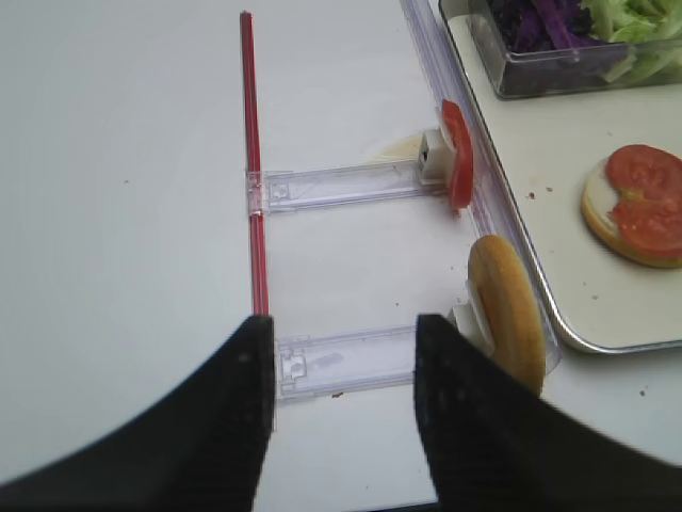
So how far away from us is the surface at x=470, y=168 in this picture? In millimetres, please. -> 333 millimetres
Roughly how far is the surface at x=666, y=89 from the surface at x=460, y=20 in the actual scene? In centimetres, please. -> 17.9 centimetres
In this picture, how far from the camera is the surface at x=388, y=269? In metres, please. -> 0.349 metres
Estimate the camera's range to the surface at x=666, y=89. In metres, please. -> 0.428 metres
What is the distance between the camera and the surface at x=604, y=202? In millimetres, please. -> 348 millimetres
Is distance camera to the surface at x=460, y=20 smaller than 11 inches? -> Nope
